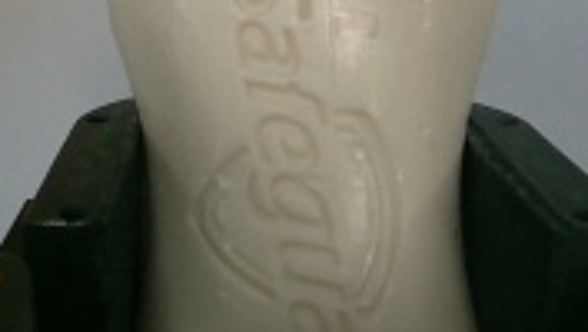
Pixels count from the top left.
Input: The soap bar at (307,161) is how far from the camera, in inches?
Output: 3.3 inches
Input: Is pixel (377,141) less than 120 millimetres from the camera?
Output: yep
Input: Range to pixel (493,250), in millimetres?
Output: 85 millimetres
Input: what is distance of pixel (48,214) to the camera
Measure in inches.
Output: 2.8 inches
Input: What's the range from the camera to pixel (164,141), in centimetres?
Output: 8.7 centimetres
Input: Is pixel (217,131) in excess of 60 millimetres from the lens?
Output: yep
